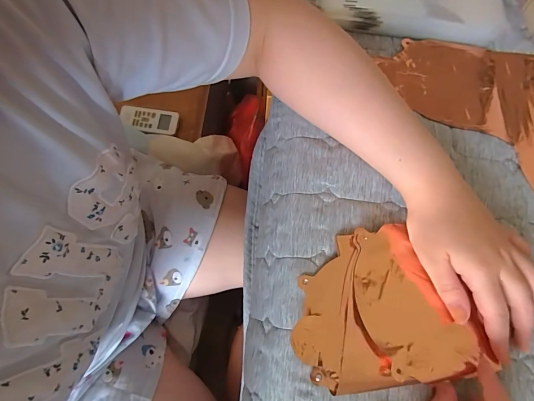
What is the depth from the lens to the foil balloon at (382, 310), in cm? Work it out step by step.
Opposite edges: (290, 340), (489, 342)
Real size across the view: about 17.7 cm
Size in the image = sqrt((489 - 290)^2 + (342 - 340)^2) = 199 px
Focal length: about 330 px
Distance = focal length * real size / size in the image = 330 * 17.7 / 199 = 29.4 cm
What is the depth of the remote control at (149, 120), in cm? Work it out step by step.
Opposite edges: (119, 116), (177, 124)
Real size across the view: about 13.1 cm
Size in the image = sqrt((177 - 119)^2 + (124 - 116)^2) = 59 px
Distance = focal length * real size / size in the image = 330 * 13.1 / 59 = 73.3 cm
